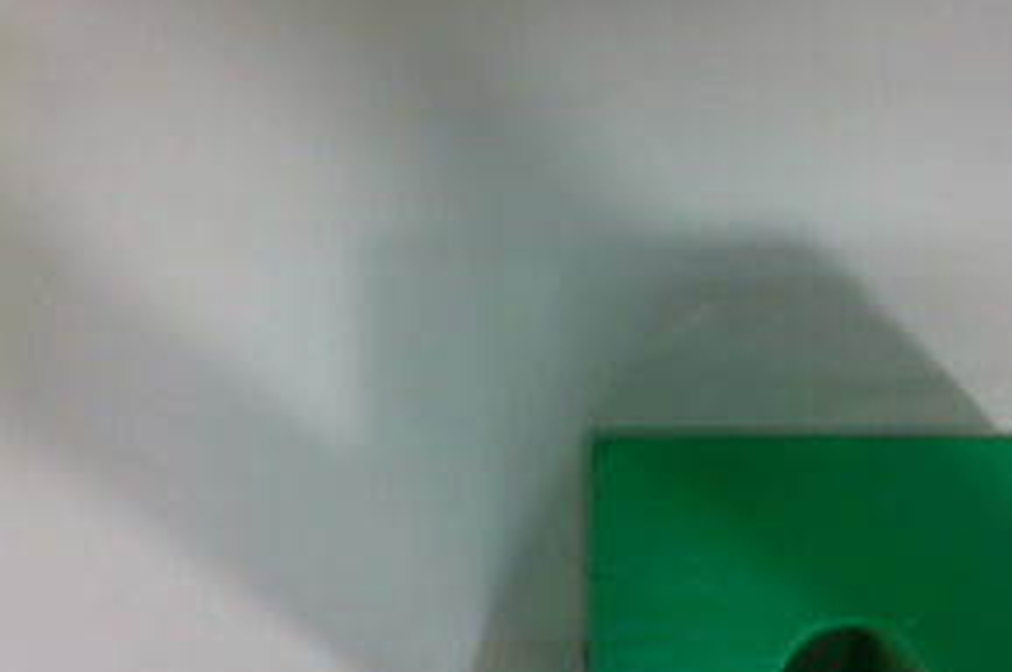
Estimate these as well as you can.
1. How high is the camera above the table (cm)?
15.2 centimeters
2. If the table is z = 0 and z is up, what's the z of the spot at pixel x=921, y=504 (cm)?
3.3 centimeters
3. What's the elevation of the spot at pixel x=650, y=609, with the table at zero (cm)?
3.2 centimeters
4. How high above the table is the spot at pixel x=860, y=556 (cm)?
3.3 centimeters
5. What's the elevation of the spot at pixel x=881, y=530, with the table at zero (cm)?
3.3 centimeters
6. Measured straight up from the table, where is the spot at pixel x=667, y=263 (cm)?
0.0 centimeters
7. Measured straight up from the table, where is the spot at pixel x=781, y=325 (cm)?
0.0 centimeters
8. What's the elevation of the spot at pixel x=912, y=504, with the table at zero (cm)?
3.3 centimeters
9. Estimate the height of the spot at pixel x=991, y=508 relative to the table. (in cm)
3.3 centimeters
